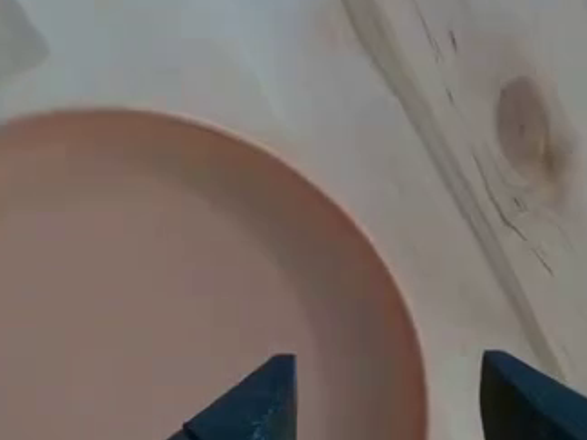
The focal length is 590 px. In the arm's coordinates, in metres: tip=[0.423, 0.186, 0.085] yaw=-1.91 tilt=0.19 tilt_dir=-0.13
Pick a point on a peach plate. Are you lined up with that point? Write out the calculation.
Peach plate: pixel (89, 332)
Where the gripper would land: (381, 299)
Error right in the image ≈ -0.095 m
Error up in the image ≈ -0.013 m
Image right, in the arm's axes = (cos(yaw), sin(yaw)) = (cos(-1.91), sin(-1.91)) = (-0.333, -0.943)
Image up, in the arm's axes = (-sin(yaw), cos(yaw)) = (0.943, -0.333)
Move = error right × image right + error up × image up = -0.095 × (-0.333, -0.943) + (-0.013) × (0.943, -0.333) = (0.019, 0.094) m
Goal = tip + move = (0.423, 0.186) + (0.019, 0.094) = (0.442, 0.280) m
Distance to move = √(0.019² + 0.094²) = 0.096 m
Lined up (within 0.02 m)? 0.096 ≥ 0.02, so no
